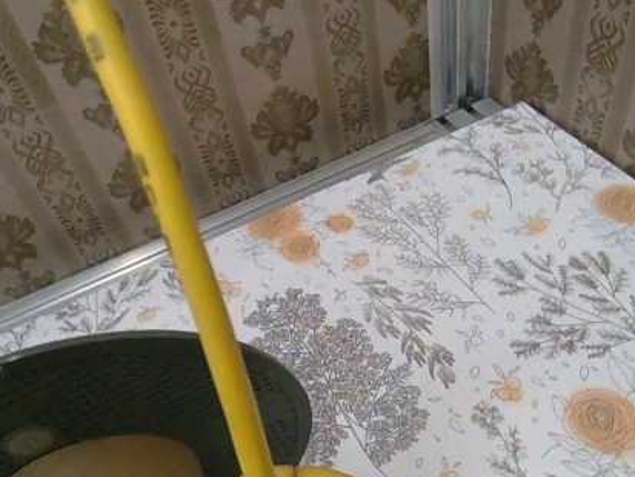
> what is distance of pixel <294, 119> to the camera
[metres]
0.576 metres
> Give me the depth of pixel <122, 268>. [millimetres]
523 millimetres
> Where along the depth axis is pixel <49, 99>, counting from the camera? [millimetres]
466 millimetres
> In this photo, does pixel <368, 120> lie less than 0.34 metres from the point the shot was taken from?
no
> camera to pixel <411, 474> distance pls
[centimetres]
33.8 centimetres
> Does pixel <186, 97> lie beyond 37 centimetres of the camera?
yes
